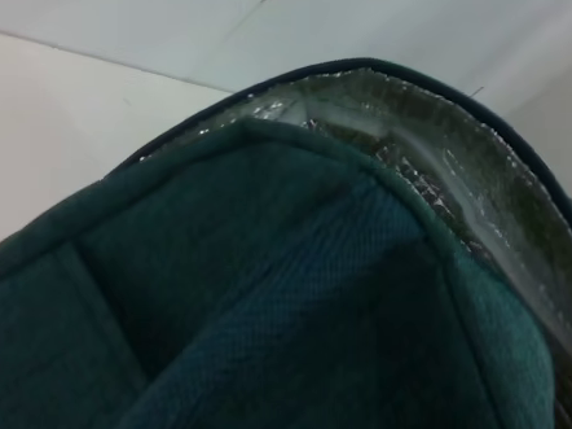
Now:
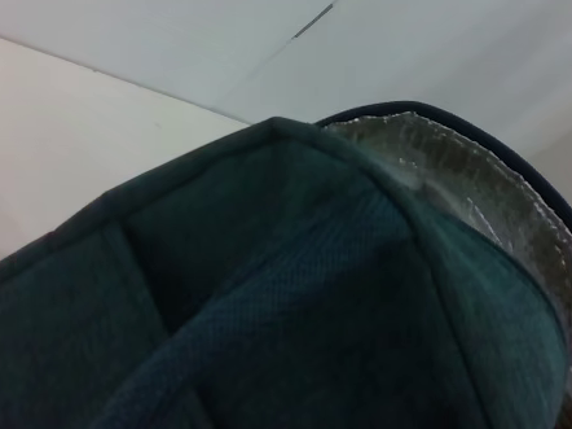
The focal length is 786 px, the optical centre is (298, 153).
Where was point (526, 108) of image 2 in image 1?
[513, 54]
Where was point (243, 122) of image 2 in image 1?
[222, 90]
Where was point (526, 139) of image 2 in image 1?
[515, 85]
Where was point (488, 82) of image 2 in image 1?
[472, 31]
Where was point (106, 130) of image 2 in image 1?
[71, 111]
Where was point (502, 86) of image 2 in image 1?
[487, 33]
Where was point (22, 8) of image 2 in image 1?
out of view
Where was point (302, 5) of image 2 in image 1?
out of view
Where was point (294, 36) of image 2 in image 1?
out of view
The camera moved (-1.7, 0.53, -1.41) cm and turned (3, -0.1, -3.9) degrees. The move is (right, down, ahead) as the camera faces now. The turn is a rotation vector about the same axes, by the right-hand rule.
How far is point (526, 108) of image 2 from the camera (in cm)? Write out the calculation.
Same point in image 1: (513, 54)
Lens distortion: small
With the camera's turn undone = (513, 54) rotated by (-3, 0.1, 3.9) degrees = (518, 110)
Shift in x = 518 - 526 = -8 px, too small to triangulate
Estimated depth: about 129.5 cm
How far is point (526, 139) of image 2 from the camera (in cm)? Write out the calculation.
Same point in image 1: (515, 85)
Lens distortion: small
With the camera's turn undone = (515, 85) rotated by (-3, 0.1, 3.9) degrees = (519, 141)
Shift in x = 519 - 526 = -7 px, too small to triangulate
Estimated depth: about 149.4 cm
